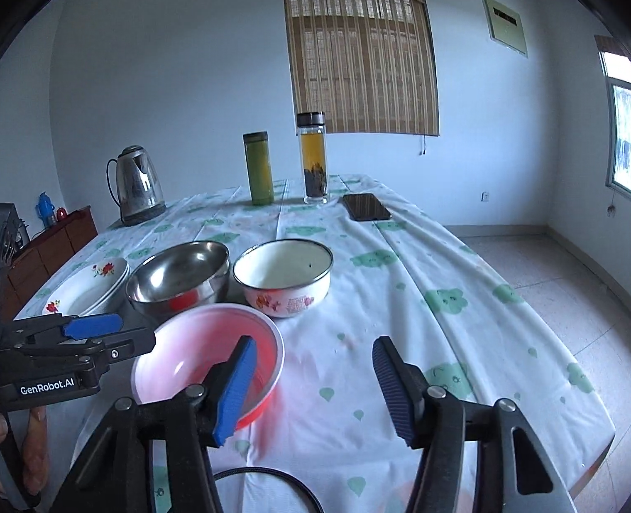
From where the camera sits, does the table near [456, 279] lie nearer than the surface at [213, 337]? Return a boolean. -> false
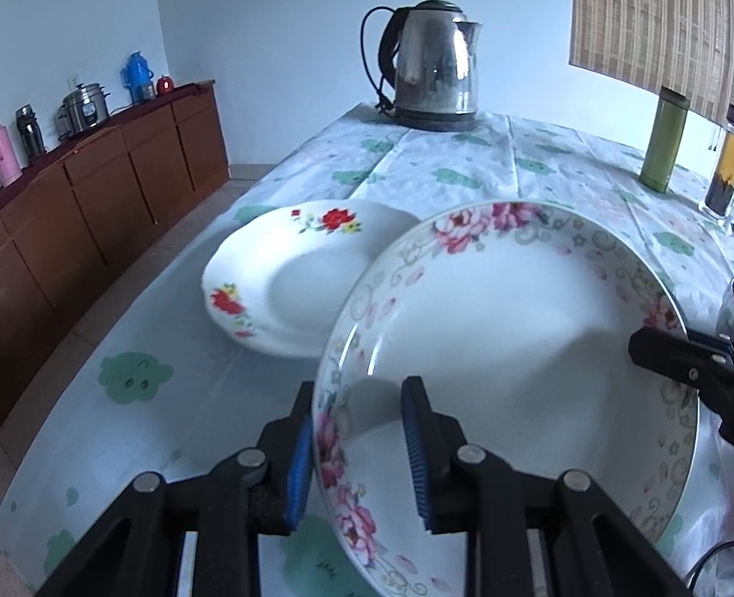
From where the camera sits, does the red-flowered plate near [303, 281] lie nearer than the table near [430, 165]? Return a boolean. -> true
